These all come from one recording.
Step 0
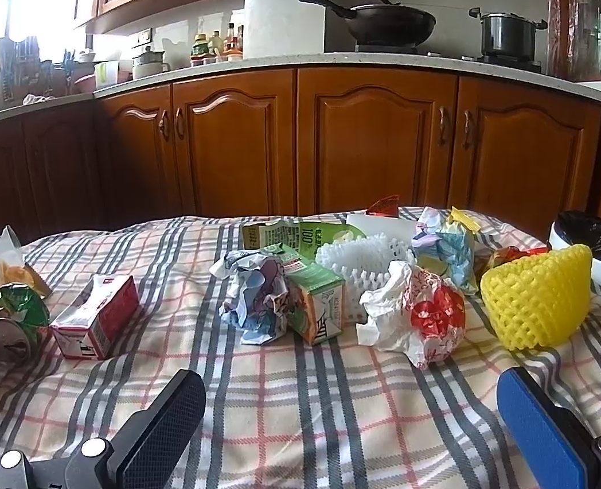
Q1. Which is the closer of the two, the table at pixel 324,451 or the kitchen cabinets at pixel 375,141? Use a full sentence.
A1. In this photo, of the table at pixel 324,451 and the kitchen cabinets at pixel 375,141, the one closer to the camera is the table.

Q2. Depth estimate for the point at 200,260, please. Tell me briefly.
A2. The point at 200,260 is at a depth of 40.2 cm.

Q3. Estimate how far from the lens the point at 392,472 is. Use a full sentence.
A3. The z-distance from the camera to the point at 392,472 is 16.9 cm.

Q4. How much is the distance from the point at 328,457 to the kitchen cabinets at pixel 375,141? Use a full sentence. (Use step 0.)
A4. The real-world distance between the point at 328,457 and the kitchen cabinets at pixel 375,141 is approximately 91.9 cm.

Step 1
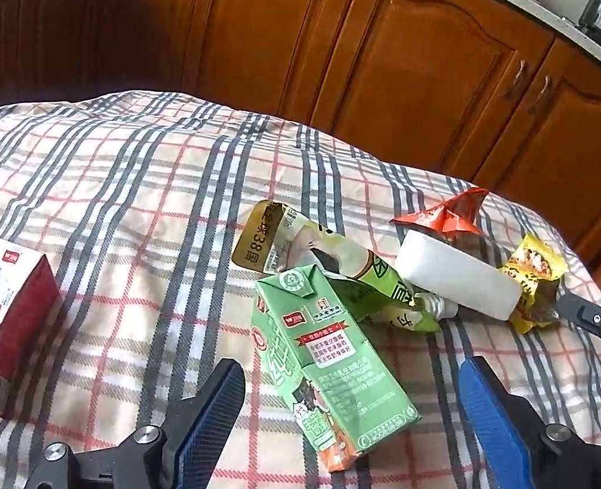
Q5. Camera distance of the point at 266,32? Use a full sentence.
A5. The distance between the lens and the point at 266,32 is 80.9 cm.

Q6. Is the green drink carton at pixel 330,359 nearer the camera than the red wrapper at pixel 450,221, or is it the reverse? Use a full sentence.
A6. Comparing the green drink carton at pixel 330,359 and the red wrapper at pixel 450,221, the smaller distance from the camera belongs to the green drink carton.

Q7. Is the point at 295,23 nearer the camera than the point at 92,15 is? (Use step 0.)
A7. yes

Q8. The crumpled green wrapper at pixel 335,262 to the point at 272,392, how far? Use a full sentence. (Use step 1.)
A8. The direct distance between the crumpled green wrapper at pixel 335,262 and the point at 272,392 works out to 7.9 cm.

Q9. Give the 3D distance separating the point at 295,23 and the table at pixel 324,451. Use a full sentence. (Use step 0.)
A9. distance from the point at 295,23 to the table at pixel 324,451 is roughly 136.6 cm

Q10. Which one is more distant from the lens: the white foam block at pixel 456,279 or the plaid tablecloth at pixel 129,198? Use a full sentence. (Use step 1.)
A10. Comparing how far the white foam block at pixel 456,279 and the plaid tablecloth at pixel 129,198 are from the camera, the farther is the plaid tablecloth.

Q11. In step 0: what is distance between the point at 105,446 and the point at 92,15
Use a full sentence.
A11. Measured point to point, the point at 105,446 and the point at 92,15 are 210.8 cm apart.

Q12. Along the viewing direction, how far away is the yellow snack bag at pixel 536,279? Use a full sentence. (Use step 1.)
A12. The distance from the camera to the yellow snack bag at pixel 536,279 comes out to 21.4 cm.

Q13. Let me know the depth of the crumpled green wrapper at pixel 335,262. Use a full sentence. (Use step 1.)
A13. Relative to the camera, the crumpled green wrapper at pixel 335,262 sits at a depth of 20.0 cm.

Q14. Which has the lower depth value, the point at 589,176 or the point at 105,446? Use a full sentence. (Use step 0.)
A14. Of the point at 589,176 and the point at 105,446, the camera is closer to the point at 105,446.

